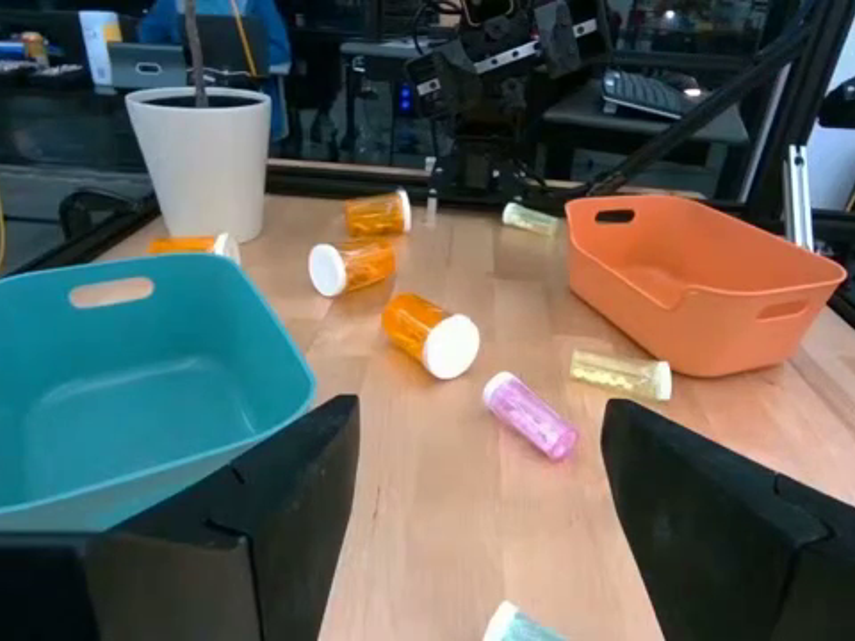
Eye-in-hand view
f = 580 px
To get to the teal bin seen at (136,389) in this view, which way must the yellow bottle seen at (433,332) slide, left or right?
left
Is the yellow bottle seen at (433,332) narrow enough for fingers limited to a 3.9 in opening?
yes
